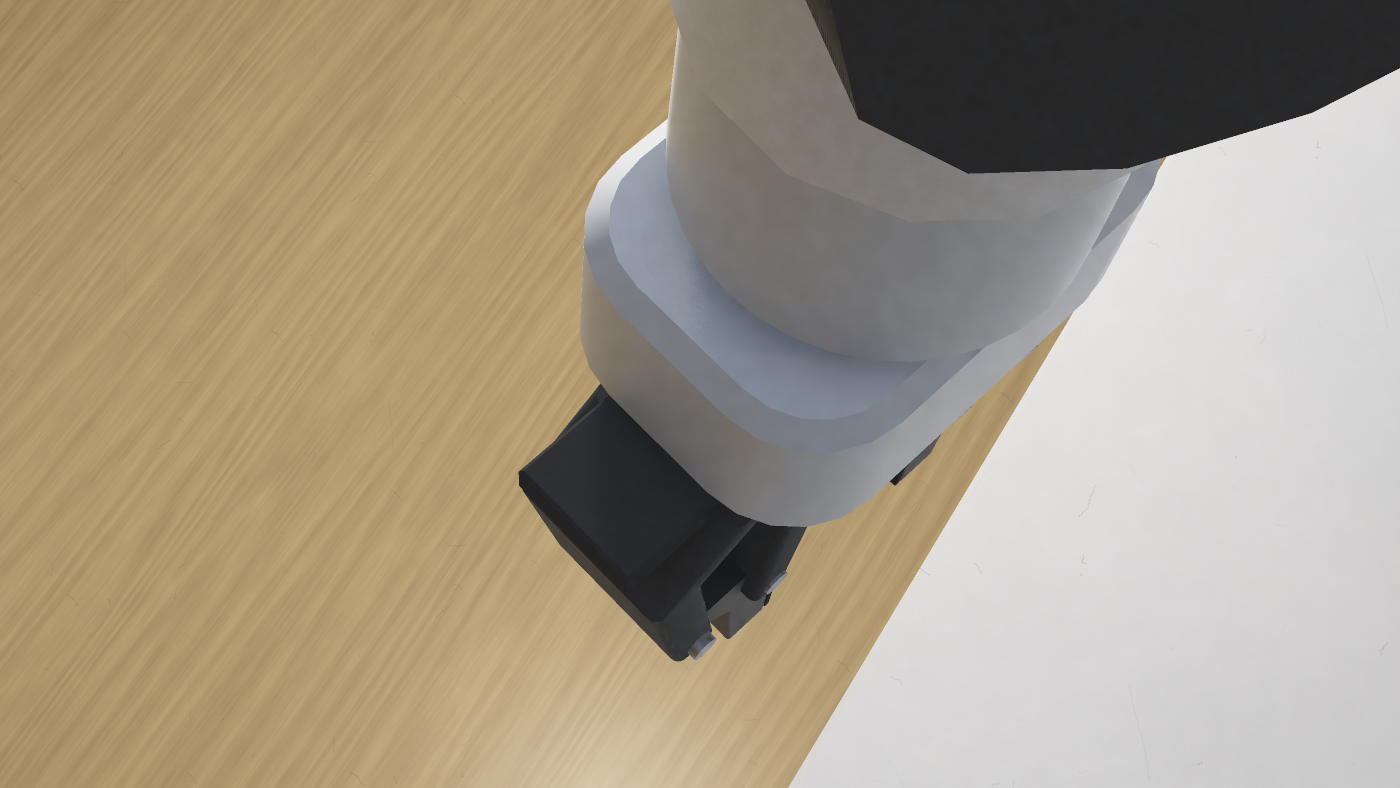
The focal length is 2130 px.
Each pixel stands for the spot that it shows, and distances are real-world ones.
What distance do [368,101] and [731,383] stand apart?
48.46 inches

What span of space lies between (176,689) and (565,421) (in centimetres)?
28.7

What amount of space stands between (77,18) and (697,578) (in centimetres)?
128.6

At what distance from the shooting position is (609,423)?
0.899 feet

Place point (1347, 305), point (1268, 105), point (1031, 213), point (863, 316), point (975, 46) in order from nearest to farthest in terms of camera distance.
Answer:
point (975, 46) → point (1268, 105) → point (1031, 213) → point (863, 316) → point (1347, 305)

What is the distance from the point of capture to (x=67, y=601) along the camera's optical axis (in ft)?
4.223

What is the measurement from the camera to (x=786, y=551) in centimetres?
30.8

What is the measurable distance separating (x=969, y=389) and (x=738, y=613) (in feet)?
0.273

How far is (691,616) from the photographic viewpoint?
0.295 m

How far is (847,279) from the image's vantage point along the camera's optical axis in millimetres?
226

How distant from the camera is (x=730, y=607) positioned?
1.069 ft

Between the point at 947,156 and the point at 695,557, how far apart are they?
128 millimetres

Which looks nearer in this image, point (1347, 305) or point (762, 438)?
point (762, 438)

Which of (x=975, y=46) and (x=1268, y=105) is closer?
(x=975, y=46)

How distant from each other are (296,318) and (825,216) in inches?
46.65

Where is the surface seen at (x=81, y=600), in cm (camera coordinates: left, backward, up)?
(37.4, -128.7, -12.5)

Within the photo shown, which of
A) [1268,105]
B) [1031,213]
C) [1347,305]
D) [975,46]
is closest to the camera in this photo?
[975,46]

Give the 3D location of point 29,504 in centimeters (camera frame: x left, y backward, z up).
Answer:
(41.3, -131.2, -6.8)

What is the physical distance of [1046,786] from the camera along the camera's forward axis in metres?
0.609

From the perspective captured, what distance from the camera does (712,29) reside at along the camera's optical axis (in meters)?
0.201

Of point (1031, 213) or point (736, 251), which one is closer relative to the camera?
point (1031, 213)

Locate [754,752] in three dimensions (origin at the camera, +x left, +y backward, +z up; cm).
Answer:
(-3.2, -125.8, -21.2)

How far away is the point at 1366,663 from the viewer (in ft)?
2.054
